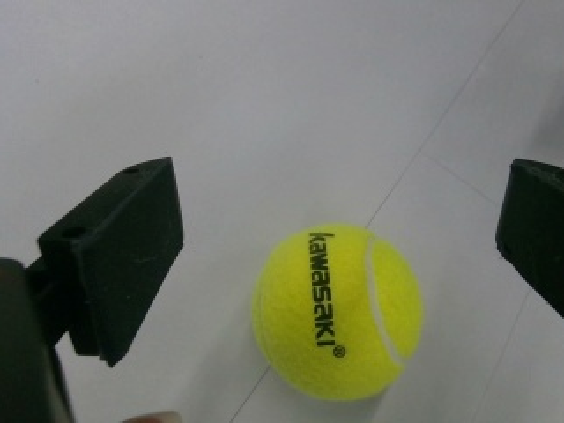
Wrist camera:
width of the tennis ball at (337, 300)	60 millimetres
